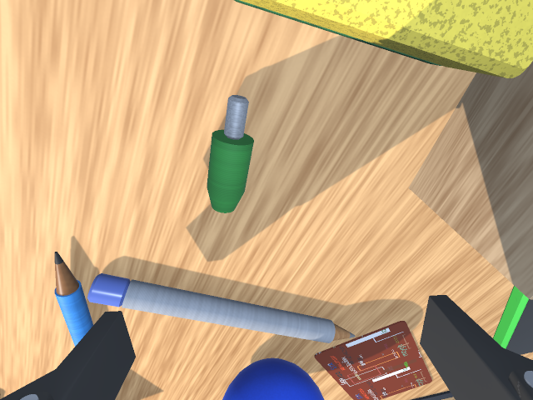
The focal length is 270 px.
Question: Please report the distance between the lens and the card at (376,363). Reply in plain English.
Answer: The estimated depth of the card at (376,363) from the camera is 16.6 centimetres.

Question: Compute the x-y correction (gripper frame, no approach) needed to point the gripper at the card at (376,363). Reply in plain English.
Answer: Relative to where the gripper currently aims, the card at (376,363) lies 6.4 centimetres to the right and 8.0 centimetres down.

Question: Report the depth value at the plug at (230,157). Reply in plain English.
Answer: From the lens, the plug at (230,157) is about 7.4 centimetres away.

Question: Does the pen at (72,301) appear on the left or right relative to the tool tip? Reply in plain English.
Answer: With the gripper as reference, the pen at (72,301) sits to the left.

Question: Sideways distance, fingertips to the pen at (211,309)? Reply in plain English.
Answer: The sideways correction needed to align the end effector with the pen at (211,309) is 2.6 centimetres to the left.

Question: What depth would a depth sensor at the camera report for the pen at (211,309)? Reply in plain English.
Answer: The pen at (211,309) is at a depth of 11.1 centimetres.

